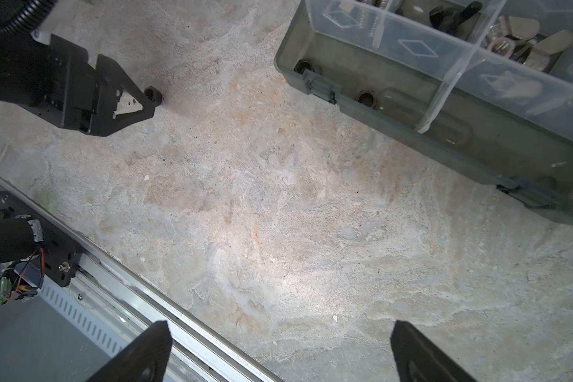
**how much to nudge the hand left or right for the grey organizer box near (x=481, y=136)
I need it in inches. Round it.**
8 to the right

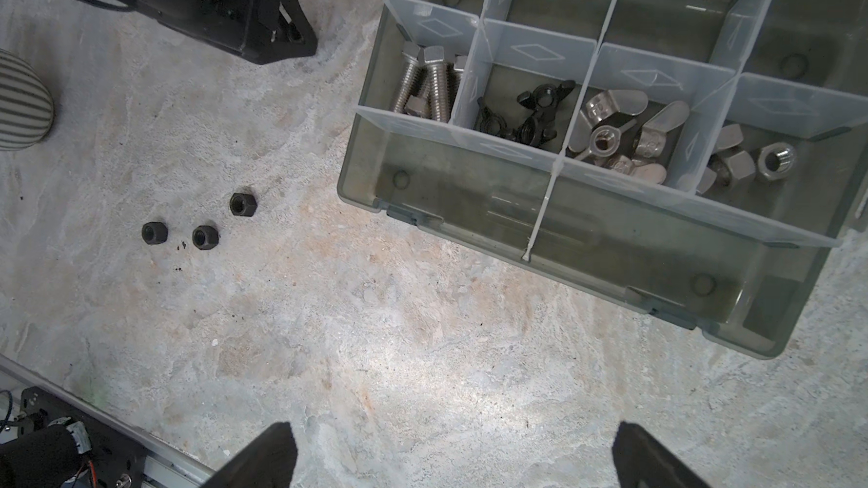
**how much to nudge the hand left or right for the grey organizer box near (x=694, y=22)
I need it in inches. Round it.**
7 to the right

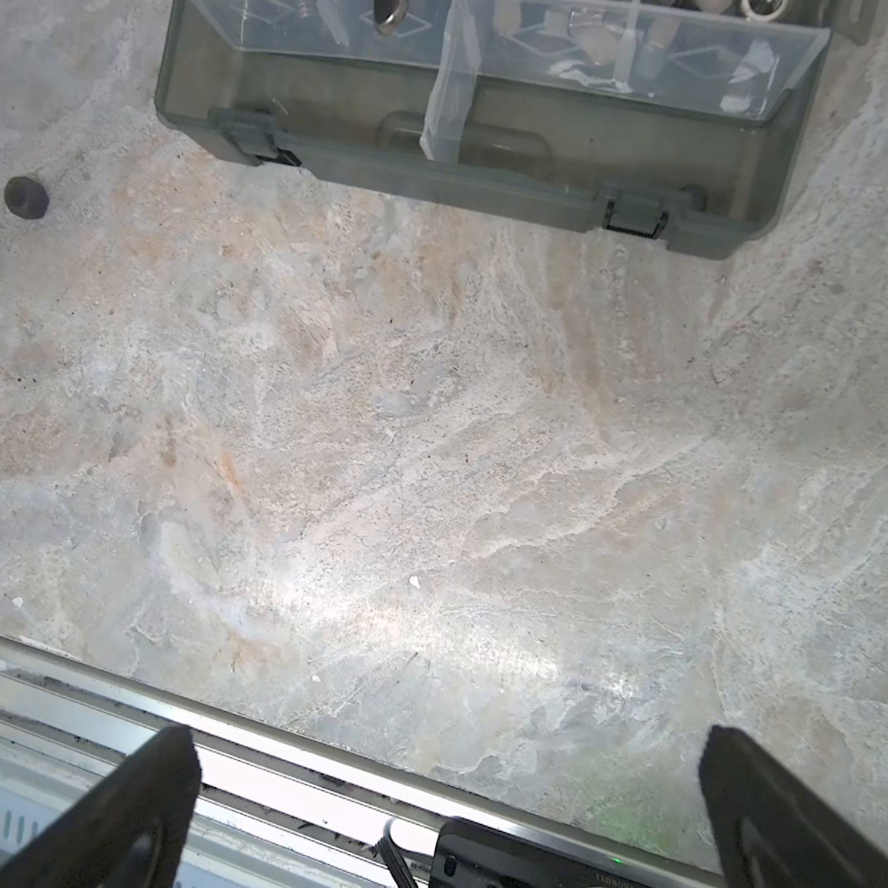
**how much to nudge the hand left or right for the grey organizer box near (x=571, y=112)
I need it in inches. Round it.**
3 to the right

